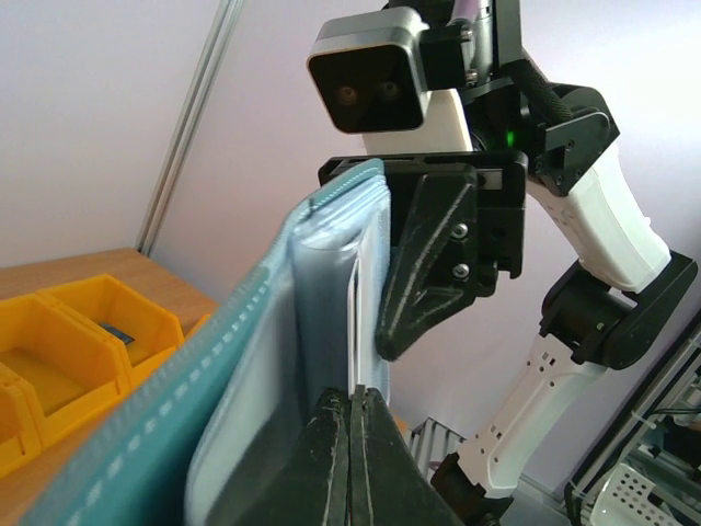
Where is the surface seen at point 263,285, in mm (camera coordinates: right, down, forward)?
(-17, 5, 89)

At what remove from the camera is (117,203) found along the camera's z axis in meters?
0.847

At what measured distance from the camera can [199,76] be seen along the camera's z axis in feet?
2.791

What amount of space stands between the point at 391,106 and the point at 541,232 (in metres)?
0.657

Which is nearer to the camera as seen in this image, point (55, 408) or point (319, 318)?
point (319, 318)

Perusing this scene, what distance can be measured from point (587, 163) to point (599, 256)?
122mm

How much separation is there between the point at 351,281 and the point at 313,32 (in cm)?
82.0

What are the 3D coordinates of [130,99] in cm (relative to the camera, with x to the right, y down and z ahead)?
(-38.0, -28.2, 74.8)

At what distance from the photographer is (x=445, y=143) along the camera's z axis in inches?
7.93

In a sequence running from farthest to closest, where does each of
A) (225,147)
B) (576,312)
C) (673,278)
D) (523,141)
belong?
(225,147), (576,312), (673,278), (523,141)

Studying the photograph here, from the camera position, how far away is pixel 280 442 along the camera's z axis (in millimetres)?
99

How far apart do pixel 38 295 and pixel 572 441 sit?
895 mm

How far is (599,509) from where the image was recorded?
2.356 feet

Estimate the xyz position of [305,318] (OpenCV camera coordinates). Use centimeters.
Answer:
(-1.0, 1.4, 10.3)

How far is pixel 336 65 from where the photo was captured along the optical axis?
0.163m

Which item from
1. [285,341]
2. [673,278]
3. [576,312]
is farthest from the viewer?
[576,312]

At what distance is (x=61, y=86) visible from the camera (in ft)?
2.056

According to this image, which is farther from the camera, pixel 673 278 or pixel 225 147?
pixel 225 147

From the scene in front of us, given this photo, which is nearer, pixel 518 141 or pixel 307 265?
pixel 307 265

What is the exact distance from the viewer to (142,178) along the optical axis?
34.33 inches

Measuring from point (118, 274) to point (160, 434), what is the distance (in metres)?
0.865

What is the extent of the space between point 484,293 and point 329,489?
0.165m

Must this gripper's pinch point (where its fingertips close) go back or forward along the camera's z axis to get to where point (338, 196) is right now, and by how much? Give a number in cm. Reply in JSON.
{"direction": "forward", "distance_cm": 2.3}

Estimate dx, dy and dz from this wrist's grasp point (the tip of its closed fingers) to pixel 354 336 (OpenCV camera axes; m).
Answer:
(0.001, -0.015, 0.009)

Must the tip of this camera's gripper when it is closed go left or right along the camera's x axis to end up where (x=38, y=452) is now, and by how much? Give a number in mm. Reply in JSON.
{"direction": "left", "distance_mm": 305}

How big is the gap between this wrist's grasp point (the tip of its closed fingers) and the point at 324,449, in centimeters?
3.0

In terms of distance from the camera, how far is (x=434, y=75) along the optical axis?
0.529 feet
